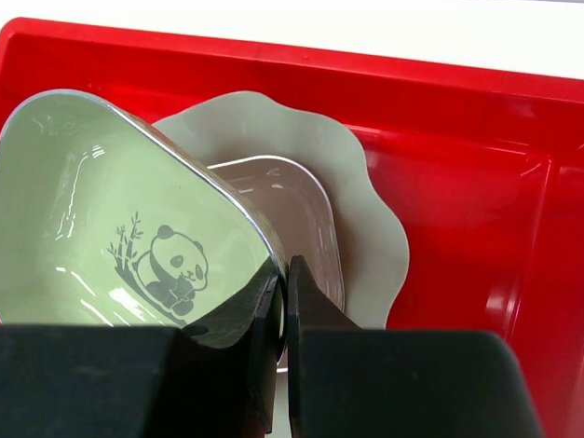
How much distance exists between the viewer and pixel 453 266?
0.256 metres

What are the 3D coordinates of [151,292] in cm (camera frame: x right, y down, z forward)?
(-7.2, 3.7, 18.8)

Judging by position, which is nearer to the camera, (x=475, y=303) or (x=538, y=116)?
(x=538, y=116)

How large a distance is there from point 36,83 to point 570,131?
0.390m

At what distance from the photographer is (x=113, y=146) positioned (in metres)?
0.175

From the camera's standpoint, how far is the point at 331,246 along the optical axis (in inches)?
8.64

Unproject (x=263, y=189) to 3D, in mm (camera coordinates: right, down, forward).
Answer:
(-19, -19, 244)

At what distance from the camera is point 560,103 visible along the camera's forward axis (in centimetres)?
18.6

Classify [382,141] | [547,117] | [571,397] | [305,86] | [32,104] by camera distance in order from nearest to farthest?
[32,104]
[571,397]
[547,117]
[305,86]
[382,141]

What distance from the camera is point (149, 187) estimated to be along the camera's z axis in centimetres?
17.7

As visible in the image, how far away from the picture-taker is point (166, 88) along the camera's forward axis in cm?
31.6

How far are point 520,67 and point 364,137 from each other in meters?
0.123

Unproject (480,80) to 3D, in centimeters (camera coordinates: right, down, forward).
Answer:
(10.2, -7.5, 19.4)

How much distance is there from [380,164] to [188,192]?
159 mm

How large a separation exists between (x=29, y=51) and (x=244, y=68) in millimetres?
186

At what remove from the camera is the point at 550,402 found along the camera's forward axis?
0.621 ft

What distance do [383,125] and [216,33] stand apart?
6.90 inches

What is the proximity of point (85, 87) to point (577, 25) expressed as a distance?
403 mm

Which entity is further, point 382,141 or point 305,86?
point 382,141

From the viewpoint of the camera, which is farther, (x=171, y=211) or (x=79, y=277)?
(x=79, y=277)

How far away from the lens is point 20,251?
18.6 cm

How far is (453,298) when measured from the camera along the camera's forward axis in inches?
10.00

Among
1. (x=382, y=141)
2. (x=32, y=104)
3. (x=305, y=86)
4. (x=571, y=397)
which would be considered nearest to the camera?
(x=32, y=104)
